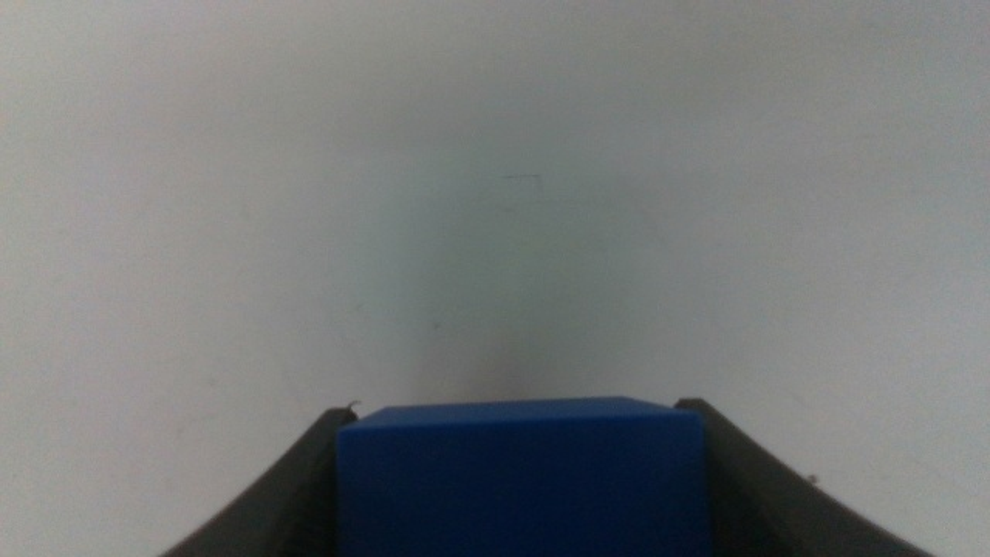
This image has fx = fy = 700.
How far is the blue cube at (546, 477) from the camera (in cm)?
10.1
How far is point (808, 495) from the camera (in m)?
0.085
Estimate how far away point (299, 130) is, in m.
0.278
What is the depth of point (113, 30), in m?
0.281
